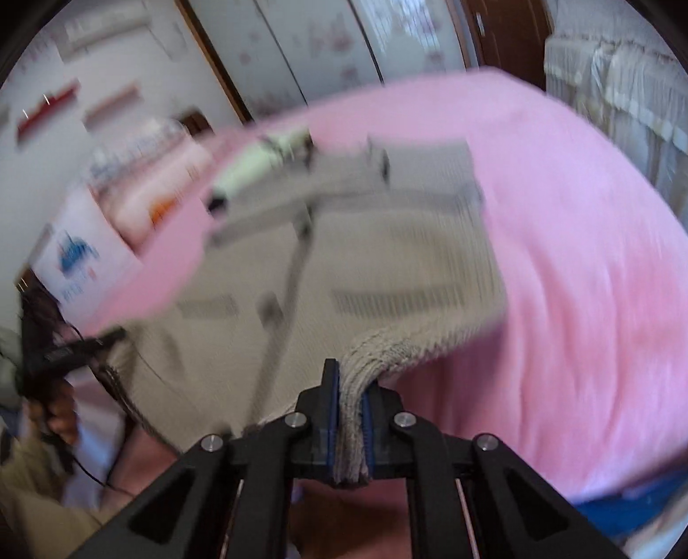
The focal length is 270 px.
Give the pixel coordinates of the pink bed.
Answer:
(590, 256)

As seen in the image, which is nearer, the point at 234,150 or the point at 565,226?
the point at 565,226

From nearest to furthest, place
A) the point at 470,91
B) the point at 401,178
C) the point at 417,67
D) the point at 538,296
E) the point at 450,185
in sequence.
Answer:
the point at 538,296 < the point at 450,185 < the point at 401,178 < the point at 470,91 < the point at 417,67

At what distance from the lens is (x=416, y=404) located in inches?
7.28

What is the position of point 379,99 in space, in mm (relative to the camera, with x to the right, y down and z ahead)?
(143, -747, 930)

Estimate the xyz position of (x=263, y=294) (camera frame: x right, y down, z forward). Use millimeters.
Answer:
(-101, 18, 329)

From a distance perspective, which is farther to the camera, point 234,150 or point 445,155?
point 234,150

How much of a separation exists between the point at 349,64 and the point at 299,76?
17.74 inches

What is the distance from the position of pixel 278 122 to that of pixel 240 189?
39.82 inches

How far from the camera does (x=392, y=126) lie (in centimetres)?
61.5

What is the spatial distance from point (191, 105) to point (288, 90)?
85.1 cm

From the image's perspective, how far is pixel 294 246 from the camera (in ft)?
1.21

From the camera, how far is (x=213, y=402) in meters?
0.25

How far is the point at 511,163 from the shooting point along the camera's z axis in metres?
0.34

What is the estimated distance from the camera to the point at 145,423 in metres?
0.25

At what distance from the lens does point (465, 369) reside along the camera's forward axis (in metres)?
0.19

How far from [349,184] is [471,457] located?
433 millimetres

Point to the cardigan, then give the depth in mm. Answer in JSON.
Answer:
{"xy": [369, 256], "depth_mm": 300}

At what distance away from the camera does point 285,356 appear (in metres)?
0.26
